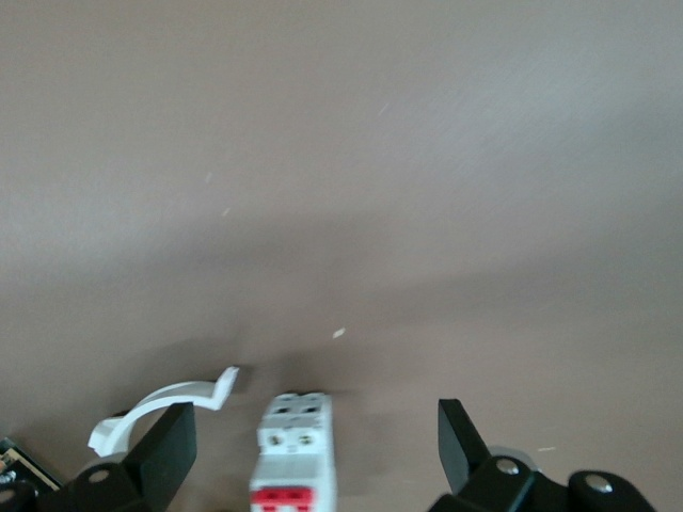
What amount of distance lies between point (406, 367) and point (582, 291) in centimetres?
11.8

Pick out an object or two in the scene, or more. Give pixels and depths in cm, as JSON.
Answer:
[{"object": "breaker", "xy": [297, 454], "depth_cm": 23.2}]

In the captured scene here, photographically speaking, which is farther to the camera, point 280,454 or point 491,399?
point 491,399

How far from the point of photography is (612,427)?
26.5 cm

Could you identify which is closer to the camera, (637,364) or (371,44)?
(371,44)

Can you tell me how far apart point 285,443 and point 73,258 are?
18.0cm

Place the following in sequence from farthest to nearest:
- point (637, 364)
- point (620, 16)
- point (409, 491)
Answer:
point (409, 491)
point (637, 364)
point (620, 16)

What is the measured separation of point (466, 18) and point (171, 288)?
24.0 centimetres

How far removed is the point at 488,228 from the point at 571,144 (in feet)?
0.22

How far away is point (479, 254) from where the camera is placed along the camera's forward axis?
252 millimetres

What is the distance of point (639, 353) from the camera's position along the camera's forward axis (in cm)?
25.7

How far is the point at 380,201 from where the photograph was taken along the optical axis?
0.820 ft

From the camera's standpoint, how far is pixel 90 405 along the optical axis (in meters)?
0.28

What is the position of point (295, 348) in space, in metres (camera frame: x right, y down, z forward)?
(-0.032, 0.059, 0.268)

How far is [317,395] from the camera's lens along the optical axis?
26.7 cm

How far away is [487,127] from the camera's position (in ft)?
0.79

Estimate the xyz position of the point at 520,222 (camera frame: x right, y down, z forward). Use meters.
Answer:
(0.106, -0.021, 0.248)

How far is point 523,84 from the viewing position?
0.23 metres
